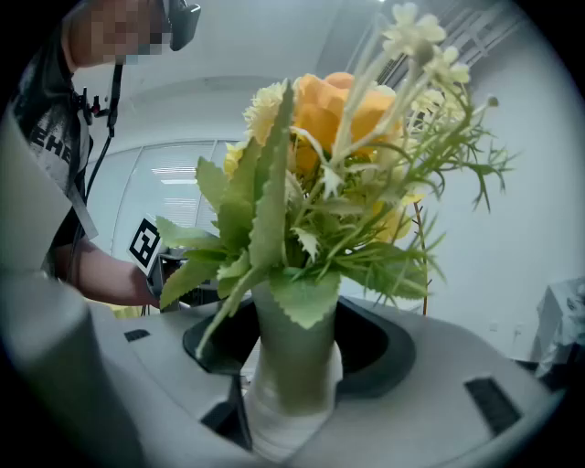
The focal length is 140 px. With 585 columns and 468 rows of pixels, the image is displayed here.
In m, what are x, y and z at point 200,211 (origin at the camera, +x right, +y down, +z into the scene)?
(-1.018, -0.224, 1.335)

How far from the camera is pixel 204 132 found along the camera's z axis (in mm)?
1414

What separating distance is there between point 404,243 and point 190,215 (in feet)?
8.820

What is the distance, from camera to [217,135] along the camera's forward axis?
1438 mm

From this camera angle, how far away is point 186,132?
1.381 meters

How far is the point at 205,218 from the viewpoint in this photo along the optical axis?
1.338 metres

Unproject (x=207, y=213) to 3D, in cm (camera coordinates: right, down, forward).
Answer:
(-93.7, -20.2, 134.3)

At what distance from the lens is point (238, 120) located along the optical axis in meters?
1.479

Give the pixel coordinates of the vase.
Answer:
[293,357]

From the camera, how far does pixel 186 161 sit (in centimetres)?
136.8

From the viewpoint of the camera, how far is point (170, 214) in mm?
1283

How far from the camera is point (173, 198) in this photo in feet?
4.273
